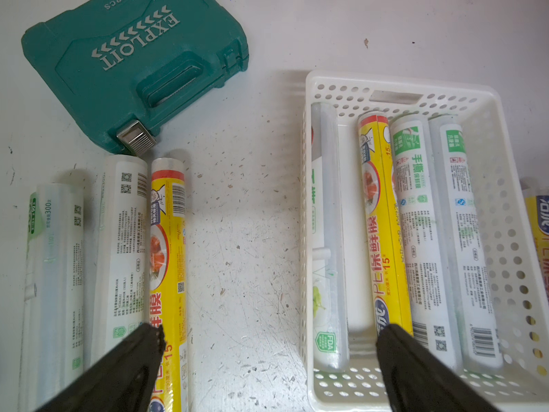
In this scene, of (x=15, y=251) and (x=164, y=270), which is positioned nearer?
(x=164, y=270)

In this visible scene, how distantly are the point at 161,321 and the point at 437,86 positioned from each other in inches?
16.57

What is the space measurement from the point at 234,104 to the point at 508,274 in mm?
412

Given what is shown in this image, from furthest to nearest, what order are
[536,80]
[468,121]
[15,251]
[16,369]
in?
[536,80], [468,121], [15,251], [16,369]

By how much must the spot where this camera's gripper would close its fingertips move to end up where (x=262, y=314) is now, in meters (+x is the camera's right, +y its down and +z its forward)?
(-0.014, 0.078, 0.194)

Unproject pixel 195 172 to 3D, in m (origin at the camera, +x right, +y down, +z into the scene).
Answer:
(-0.112, -0.044, 0.323)

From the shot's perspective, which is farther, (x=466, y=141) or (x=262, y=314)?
(x=466, y=141)

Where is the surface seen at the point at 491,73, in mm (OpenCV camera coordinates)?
(385, -220, 413)

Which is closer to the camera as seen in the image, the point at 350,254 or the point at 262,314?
the point at 262,314

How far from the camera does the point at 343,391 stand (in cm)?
21.9

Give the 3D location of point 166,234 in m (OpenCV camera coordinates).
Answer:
(-0.124, 0.031, 0.263)

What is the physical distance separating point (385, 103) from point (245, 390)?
38.7 cm

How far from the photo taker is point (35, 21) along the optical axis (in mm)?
357

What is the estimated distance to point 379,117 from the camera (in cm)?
32.4

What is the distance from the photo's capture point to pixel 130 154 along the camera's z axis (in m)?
0.302

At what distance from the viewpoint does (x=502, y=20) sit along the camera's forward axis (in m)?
0.450

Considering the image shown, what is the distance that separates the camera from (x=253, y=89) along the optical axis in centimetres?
36.4

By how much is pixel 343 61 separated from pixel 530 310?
0.397 metres

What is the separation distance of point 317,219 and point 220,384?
0.214 metres

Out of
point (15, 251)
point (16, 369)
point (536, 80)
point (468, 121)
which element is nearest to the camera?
point (16, 369)

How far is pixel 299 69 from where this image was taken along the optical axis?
0.381 metres

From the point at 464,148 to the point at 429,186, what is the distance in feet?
0.260

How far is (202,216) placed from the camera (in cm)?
31.0

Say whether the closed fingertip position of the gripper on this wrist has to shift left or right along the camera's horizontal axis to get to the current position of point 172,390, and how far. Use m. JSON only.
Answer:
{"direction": "left", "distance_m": 0.104}

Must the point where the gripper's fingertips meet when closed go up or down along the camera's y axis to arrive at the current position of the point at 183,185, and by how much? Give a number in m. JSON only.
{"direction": "up", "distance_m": 0.075}

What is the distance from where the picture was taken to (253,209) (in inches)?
12.56

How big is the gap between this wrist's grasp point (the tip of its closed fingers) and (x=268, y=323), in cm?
21.2
